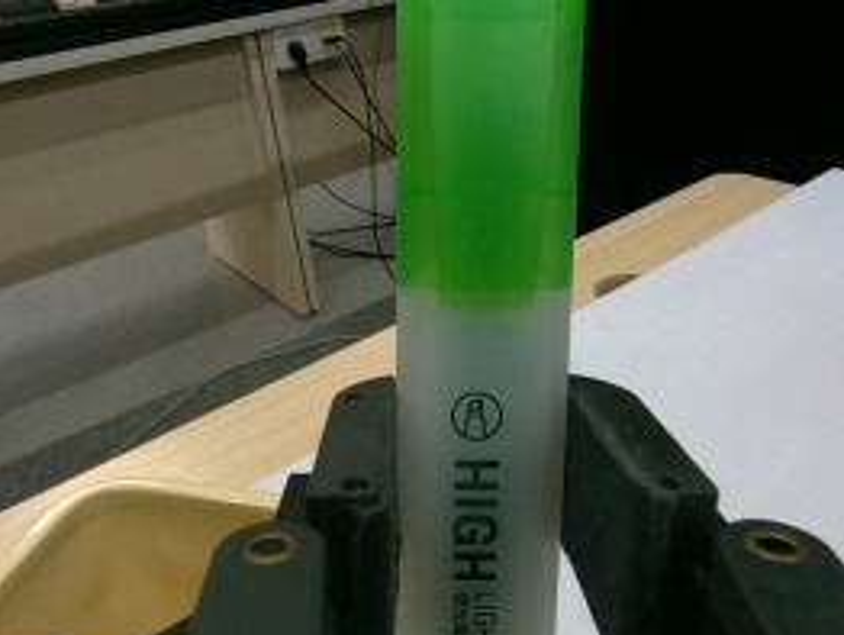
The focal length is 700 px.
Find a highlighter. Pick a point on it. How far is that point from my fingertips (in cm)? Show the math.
Where the fingertips would meet: at (481, 433), depth: about 11.4 cm
Highlighter: at (491, 53), depth: about 7.7 cm
Forward = object depth - fingertip depth = 7.7 - 11.4 = -3.7 cm
Right of the fingertips: about -0.2 cm
Down from the fingertips: about -4.4 cm
Straight-line distance = sqrt(forward^2 + right^2 + down^2) = sqrt((-3.7)^2 + (-0.2)^2 + (-4.4)^2) = 5.8 cm
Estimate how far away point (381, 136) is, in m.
1.748
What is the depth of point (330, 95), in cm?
163.0
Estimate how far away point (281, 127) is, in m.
1.590
